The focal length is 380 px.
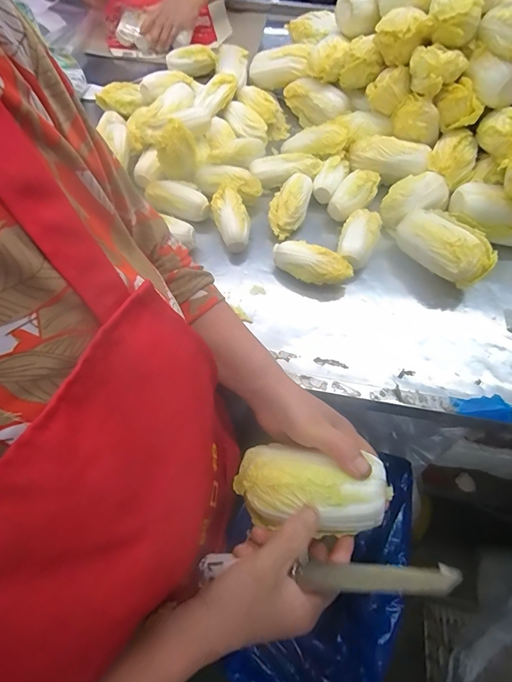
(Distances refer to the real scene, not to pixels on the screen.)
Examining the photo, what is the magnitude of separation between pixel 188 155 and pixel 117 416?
53.0 centimetres

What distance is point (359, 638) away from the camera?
54.8 centimetres

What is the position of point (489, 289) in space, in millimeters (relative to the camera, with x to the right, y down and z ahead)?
(357, -79, 573)

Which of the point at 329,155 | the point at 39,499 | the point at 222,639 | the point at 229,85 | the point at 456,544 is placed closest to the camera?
the point at 39,499

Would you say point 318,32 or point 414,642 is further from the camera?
point 414,642

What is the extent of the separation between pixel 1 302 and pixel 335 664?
62.4 centimetres

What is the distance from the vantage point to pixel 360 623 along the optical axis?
562 mm

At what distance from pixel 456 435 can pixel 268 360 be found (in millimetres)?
652

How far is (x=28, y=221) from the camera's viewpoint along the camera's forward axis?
16.9 centimetres

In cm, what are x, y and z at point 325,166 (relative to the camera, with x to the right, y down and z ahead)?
(11.6, -29.3, 62.9)

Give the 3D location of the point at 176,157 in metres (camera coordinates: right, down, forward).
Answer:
(-0.126, -0.289, 0.591)

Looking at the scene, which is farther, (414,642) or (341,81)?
(414,642)

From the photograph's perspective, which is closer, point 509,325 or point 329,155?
point 509,325

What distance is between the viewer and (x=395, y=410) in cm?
46.4

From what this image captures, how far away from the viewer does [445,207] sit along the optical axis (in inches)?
23.05

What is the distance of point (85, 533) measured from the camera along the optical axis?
0.590 ft

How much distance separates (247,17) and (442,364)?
1.064m

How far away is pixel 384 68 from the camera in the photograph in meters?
0.653

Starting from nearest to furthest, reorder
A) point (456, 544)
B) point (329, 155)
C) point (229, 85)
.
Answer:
point (329, 155) → point (229, 85) → point (456, 544)

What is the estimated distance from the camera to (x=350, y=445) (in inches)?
12.39

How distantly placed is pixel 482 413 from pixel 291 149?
0.516m

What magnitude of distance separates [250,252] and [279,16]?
30.91 inches

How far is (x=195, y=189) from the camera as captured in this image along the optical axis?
0.610m
